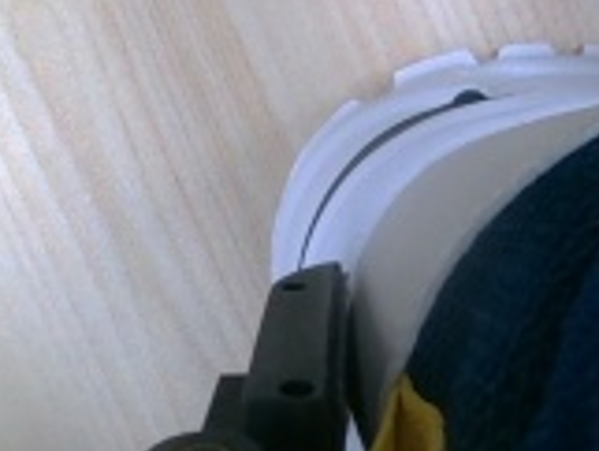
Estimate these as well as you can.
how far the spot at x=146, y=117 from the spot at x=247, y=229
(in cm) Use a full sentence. A straight line from the spot at x=146, y=117 to the spot at x=247, y=229 would be 2.8 centimeters long.
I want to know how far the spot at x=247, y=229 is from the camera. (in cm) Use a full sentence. The spot at x=247, y=229 is at a depth of 15.6 centimeters.
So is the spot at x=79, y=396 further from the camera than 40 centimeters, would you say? No.
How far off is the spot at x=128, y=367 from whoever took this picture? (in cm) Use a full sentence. The depth of the spot at x=128, y=367 is 16.5 centimeters.
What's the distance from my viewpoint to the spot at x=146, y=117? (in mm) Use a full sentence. The range from the camera to the spot at x=146, y=117 is 156 millimeters.
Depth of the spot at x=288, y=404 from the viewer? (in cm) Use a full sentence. In this image, the depth of the spot at x=288, y=404 is roughly 7.9 centimeters.
